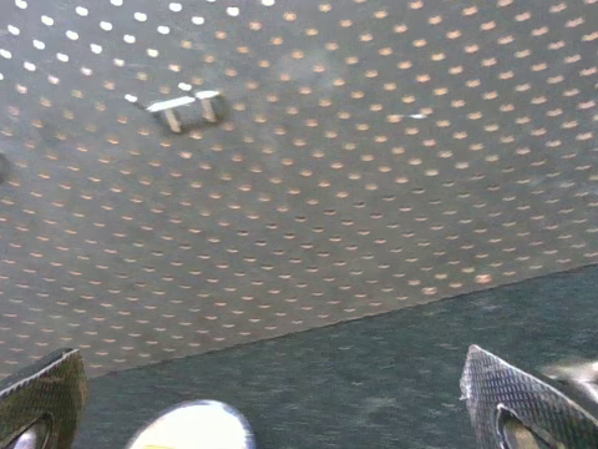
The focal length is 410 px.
What's the depth to the surface at 293,263? Maybe 37.1 centimeters.
If I'm looking through this camera, how far away is the tape roll at pixel 189,428? The camera is 28.9 centimeters from the tape roll at pixel 189,428.
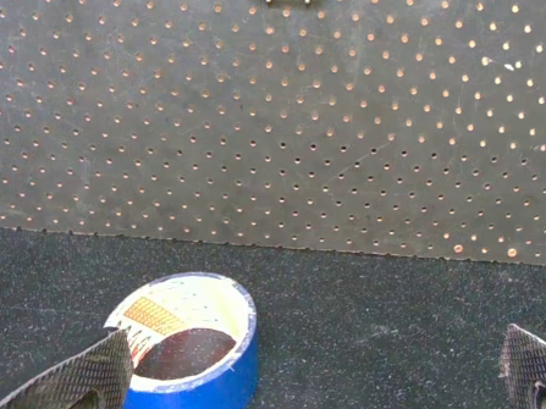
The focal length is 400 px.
What's the depth to the tape at pixel 192,341? Maybe 29.2 centimeters.
If I'm looking through this camera, how far away is the surface at 459,231? The camera is 35.5 centimeters from the surface at 459,231.
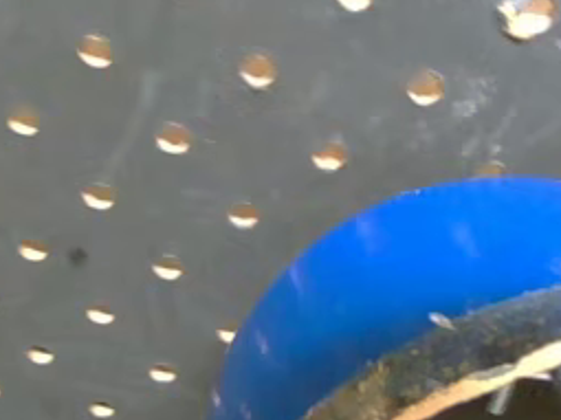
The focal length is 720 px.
What's the depth to the surface at 9,119? Maybe 13.1 centimeters.
If I'm looking through this camera, how far away is the surface at 218,210? The camera is 13.6 centimeters from the surface at 218,210.
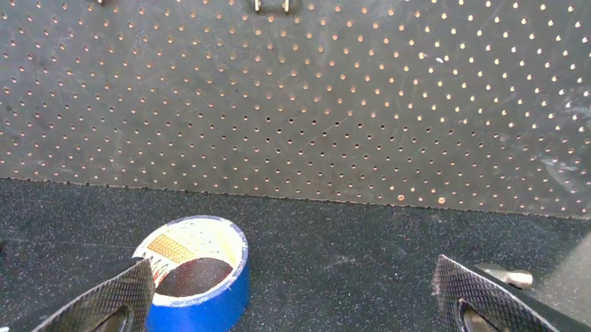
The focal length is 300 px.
What's the depth to the surface at 560,70? Maybe 30.8 centimeters.
If I'm looking through this camera, how far away is the tape roll at pixel 193,267? The camera is 28.4 centimeters from the tape roll at pixel 193,267.
